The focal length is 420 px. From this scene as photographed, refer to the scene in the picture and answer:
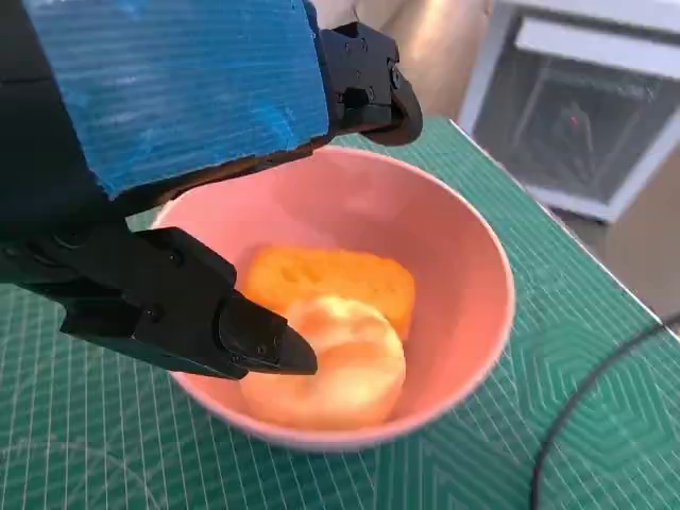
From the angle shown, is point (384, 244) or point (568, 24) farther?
point (568, 24)

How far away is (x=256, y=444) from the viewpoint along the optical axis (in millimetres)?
240

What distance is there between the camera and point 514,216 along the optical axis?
407mm

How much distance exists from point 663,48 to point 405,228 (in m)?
0.802

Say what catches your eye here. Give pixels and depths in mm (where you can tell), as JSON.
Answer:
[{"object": "pale round bread", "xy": [330, 360]}, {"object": "bowl", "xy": [468, 266], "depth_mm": 259}]

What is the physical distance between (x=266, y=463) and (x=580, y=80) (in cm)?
107.2

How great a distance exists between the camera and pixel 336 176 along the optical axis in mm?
300

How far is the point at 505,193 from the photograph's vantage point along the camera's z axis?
0.431m

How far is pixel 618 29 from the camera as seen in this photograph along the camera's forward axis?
75.8 cm

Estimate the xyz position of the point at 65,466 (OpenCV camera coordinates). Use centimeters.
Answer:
(-14.8, 11.3, 22.3)

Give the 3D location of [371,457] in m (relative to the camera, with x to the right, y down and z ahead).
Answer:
(0.019, 0.116, 0.241)

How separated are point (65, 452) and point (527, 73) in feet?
3.502

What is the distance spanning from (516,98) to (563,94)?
104mm

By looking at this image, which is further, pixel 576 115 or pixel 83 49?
pixel 576 115

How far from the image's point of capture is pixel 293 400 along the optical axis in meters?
0.193

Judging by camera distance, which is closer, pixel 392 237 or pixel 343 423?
pixel 343 423

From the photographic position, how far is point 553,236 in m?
0.392

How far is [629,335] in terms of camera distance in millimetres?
321
